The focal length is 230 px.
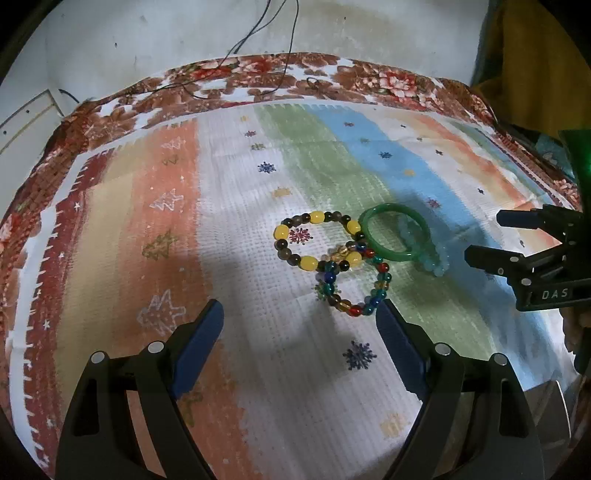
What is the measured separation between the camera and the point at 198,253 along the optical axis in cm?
18.5

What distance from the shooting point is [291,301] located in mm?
166

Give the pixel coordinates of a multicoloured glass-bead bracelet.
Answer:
(382,277)

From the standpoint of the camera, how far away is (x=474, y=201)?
274 mm

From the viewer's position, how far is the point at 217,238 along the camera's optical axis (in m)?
0.196

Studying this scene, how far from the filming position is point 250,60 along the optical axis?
596 millimetres

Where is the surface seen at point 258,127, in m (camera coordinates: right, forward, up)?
(-0.070, 0.347, 0.199)

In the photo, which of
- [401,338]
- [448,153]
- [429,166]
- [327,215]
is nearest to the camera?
[401,338]

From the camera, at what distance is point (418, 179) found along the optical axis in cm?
28.8

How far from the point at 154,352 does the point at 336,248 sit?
167 mm

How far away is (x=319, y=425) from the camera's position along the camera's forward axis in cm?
10.8

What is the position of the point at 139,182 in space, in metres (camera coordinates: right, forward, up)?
(-0.216, 0.244, 0.083)

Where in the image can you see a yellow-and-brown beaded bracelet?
(282, 232)

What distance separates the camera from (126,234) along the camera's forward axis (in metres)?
0.189

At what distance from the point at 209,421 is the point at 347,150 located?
1.180 feet

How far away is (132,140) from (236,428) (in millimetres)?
490

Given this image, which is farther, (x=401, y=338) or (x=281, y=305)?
(x=281, y=305)

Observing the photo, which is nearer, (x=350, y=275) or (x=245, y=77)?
(x=350, y=275)

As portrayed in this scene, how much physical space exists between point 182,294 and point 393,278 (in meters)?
0.177
